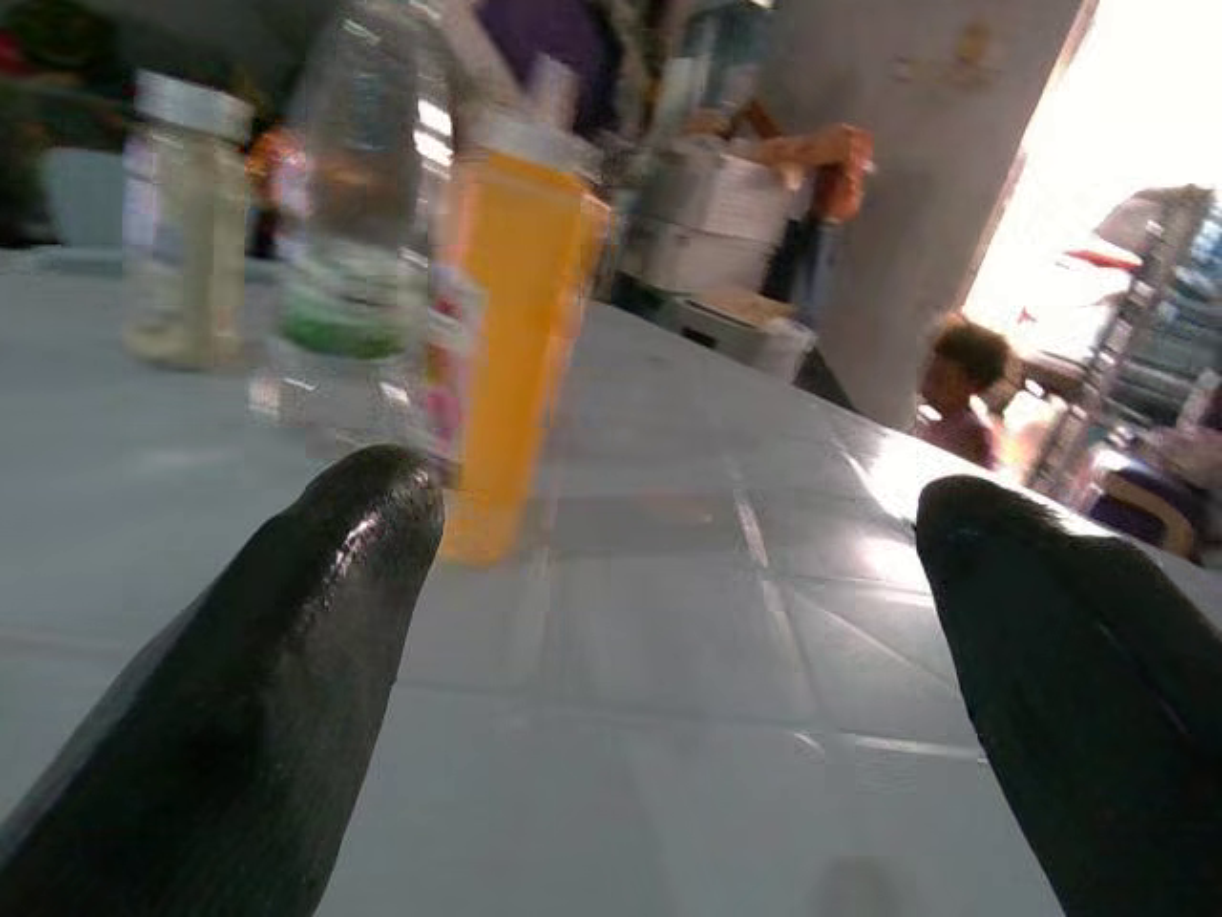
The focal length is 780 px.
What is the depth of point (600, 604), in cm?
30.8
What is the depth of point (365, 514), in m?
0.079
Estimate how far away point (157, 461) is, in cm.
31.6
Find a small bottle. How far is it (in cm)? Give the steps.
Pixel: (184, 209)
Edges: (178, 367), (190, 85)
Span in pixels = sqrt((190 - 178)**2 + (367 - 85)**2) = 282 px
Real span ~ 13.7 cm
Depth = focal length * real span / span in pixels = 780 * 13.7 / 282 = 37.9 cm
